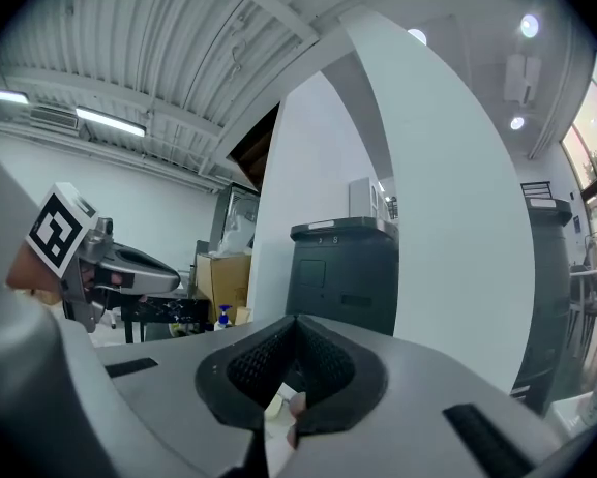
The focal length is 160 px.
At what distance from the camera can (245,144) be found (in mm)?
2100

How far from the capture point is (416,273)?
0.20 m

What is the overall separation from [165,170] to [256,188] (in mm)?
1911

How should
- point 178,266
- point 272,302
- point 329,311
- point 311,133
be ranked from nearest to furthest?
point 329,311
point 272,302
point 311,133
point 178,266

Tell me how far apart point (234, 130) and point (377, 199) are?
6.656 ft

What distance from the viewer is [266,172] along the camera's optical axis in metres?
1.06

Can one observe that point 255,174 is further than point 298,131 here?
Yes

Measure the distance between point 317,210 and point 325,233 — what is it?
673 millimetres

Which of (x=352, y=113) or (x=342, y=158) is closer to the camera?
(x=342, y=158)

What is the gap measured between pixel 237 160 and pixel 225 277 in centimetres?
216.1

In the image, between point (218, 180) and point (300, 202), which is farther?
point (218, 180)

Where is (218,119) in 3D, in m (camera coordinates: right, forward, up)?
(-1.098, 1.718, 1.666)

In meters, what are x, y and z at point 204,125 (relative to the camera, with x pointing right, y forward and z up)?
(-1.293, 1.684, 1.573)

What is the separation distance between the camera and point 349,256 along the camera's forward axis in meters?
0.62

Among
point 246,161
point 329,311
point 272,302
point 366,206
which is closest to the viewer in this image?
point 329,311

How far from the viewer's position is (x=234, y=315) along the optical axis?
897mm

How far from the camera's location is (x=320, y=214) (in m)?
1.37

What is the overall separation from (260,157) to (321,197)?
1.47 metres

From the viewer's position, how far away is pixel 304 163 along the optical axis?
49.53 inches

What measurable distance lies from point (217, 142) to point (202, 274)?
6.226 ft

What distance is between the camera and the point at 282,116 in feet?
3.61

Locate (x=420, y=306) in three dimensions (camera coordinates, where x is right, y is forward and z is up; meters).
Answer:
(0.182, 0.188, -0.100)

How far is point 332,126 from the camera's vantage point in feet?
5.62
